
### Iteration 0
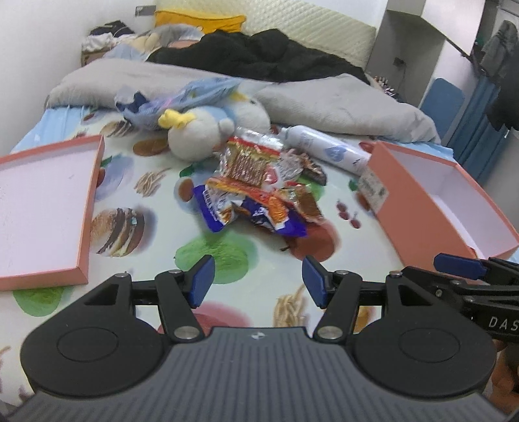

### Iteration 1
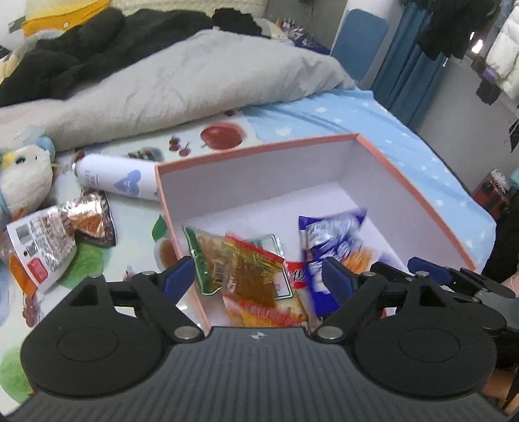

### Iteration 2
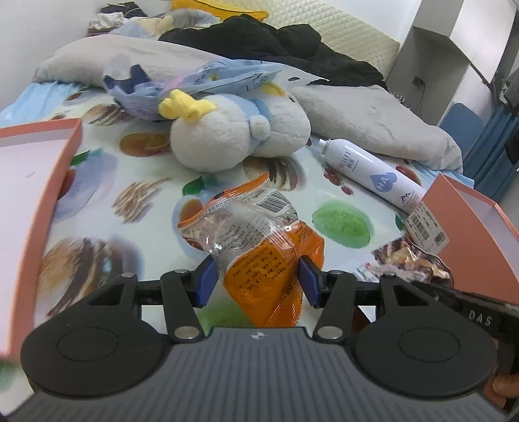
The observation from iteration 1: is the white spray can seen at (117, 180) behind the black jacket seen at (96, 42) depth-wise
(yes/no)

No

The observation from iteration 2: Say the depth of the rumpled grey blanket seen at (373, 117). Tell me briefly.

55.2 cm.

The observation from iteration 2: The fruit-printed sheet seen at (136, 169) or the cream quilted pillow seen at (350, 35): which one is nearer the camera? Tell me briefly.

The closer one is the fruit-printed sheet.

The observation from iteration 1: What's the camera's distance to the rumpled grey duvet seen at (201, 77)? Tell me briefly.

Roughly 48.3 cm.

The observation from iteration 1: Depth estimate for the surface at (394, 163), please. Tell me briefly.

That's 54.9 cm.

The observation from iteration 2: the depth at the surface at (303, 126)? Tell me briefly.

The depth is 32.9 cm.

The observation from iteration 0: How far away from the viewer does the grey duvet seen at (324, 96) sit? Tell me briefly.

68.8 cm from the camera.

